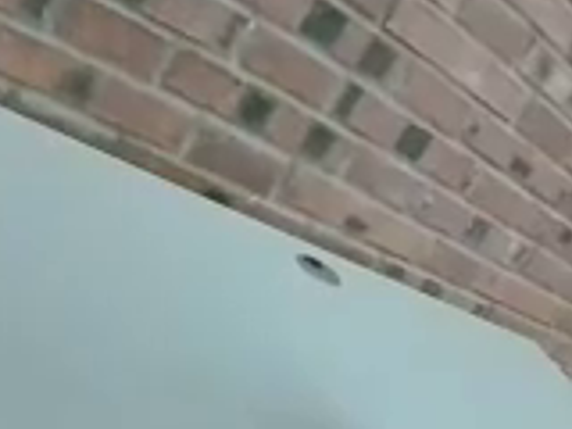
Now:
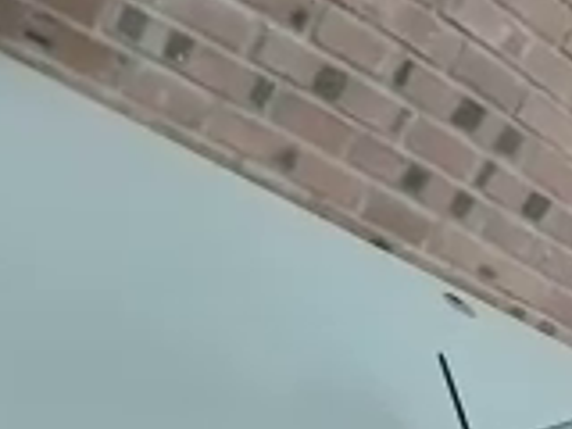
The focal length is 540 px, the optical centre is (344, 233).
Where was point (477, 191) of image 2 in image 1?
[338, 124]
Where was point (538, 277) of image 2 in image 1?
[417, 228]
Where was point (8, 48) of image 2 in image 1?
out of view
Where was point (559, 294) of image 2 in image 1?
[443, 248]
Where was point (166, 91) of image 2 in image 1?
out of view
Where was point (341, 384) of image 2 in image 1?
out of view
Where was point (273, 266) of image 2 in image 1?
[24, 241]
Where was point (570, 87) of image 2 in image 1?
out of view
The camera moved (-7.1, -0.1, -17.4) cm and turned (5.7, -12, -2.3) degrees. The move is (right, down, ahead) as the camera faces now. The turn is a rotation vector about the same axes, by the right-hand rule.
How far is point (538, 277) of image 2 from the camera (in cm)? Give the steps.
Match in image 1: (417, 228)
Lens distortion: too large to triangulate
Depth by eye ~ 87.4 cm
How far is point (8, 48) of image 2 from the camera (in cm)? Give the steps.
Match in image 1: out of view, so can't triangulate
Depth by eye ~ 62.4 cm
